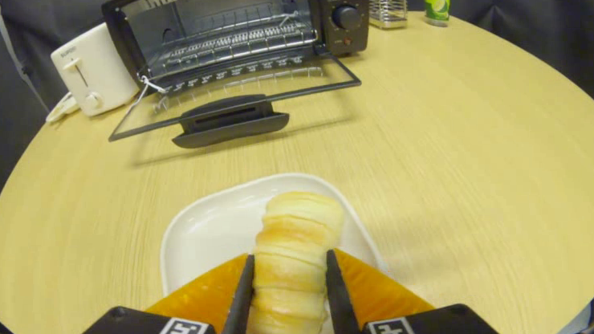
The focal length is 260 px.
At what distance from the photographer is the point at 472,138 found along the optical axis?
0.209 metres

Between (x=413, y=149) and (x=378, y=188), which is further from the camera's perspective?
(x=413, y=149)

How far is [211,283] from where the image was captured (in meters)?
0.107

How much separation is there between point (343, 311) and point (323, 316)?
0.037 m

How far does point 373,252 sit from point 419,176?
0.084 metres

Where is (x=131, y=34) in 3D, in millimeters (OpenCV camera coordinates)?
(-220, -197, 242)

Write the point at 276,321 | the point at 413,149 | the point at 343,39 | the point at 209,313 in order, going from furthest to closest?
the point at 343,39 → the point at 413,149 → the point at 276,321 → the point at 209,313

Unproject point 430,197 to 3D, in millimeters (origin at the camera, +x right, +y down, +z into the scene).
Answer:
(102, 27, 177)

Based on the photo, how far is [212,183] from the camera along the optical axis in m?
0.214

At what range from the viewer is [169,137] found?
10.52 inches

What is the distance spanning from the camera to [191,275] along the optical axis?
15.4 cm

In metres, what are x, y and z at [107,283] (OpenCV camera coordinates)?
(-0.155, 0.114, 0.145)

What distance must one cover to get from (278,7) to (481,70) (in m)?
0.397

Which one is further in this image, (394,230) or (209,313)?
(394,230)

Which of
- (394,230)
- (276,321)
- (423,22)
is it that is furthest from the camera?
(423,22)

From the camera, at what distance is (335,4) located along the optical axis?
259mm

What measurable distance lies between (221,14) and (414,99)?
0.412 m

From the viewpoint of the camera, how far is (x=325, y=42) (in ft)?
1.012

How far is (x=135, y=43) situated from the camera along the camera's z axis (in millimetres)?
256

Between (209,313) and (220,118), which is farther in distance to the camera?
(220,118)

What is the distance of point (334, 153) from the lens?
0.727 feet

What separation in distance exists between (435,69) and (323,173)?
0.860 ft

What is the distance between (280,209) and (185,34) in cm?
48.0
